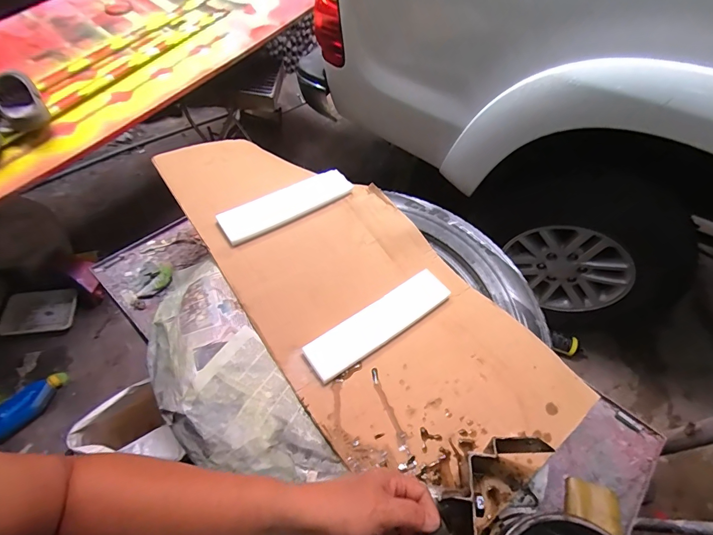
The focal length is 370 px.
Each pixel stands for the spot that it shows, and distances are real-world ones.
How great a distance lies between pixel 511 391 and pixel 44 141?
137.7 centimetres

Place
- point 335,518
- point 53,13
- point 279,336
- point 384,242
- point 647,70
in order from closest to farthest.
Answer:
1. point 335,518
2. point 279,336
3. point 384,242
4. point 647,70
5. point 53,13

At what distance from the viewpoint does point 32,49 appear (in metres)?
1.322

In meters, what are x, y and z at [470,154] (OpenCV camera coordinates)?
(0.379, -0.377, 1.243)

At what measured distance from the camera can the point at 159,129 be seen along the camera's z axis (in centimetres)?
239.2

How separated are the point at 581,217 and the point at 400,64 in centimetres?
84.2

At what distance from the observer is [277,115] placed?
2305mm

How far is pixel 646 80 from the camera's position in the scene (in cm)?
89.3

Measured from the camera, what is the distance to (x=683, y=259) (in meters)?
1.293

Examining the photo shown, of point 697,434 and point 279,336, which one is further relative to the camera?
point 697,434

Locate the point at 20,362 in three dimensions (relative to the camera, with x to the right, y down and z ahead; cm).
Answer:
(-134.3, 38.1, 148.6)

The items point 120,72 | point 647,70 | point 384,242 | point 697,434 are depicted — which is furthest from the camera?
point 120,72

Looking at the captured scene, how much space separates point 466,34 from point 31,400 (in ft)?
6.815

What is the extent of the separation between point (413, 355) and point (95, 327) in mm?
1562

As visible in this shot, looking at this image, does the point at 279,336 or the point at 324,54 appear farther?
the point at 324,54

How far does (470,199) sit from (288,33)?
172.8cm

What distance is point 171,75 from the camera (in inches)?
49.72

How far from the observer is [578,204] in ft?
4.014

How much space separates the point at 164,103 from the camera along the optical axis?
3.671ft

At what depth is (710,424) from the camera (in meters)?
1.021

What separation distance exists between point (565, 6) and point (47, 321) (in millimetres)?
2305

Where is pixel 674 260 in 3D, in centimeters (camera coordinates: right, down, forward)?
(110.7, -2.5, 129.6)

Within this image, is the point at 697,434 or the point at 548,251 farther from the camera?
the point at 548,251
